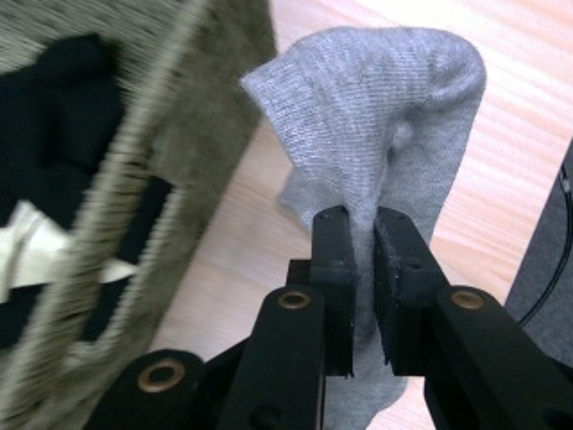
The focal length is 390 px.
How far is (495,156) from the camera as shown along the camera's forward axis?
0.749 ft

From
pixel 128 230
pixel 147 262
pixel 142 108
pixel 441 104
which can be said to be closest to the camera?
pixel 441 104

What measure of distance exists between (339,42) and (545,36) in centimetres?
22.4

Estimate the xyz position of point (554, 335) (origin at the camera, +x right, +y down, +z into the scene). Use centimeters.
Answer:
(63.8, 28.9, 86.5)

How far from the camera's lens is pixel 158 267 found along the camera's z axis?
0.605 feet

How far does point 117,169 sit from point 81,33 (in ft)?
0.566

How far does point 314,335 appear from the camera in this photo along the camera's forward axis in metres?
0.060

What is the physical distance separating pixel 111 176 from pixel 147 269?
0.064 metres

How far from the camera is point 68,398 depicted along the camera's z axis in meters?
0.158

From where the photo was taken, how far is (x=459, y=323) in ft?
0.198

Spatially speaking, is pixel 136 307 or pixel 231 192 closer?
pixel 136 307

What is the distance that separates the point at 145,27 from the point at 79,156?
8.8cm

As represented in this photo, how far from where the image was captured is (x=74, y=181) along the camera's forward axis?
20.6cm

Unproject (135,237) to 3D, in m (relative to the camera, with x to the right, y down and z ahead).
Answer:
(-0.073, 0.011, 0.198)

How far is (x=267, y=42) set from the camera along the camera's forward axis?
0.188 meters

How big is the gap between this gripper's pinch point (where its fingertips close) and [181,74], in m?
0.074

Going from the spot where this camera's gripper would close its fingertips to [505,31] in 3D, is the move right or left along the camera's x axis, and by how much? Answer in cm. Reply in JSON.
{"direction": "right", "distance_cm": 11.7}

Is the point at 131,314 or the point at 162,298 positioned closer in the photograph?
the point at 131,314

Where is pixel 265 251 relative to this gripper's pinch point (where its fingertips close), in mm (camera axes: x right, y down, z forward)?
(-31, 16, 128)

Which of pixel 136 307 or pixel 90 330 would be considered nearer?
pixel 136 307

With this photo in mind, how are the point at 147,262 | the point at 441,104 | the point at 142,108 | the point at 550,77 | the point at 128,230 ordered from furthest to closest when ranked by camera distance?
the point at 550,77, the point at 128,230, the point at 147,262, the point at 142,108, the point at 441,104

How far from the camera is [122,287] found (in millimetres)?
213

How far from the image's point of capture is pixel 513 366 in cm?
5.1

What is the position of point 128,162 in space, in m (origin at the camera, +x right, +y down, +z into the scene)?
(-0.047, -0.016, 0.121)

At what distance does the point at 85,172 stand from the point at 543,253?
0.959m

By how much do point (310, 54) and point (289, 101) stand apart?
1.1 centimetres

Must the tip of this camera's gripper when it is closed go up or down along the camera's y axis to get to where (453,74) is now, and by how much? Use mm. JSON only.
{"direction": "up", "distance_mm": 36}
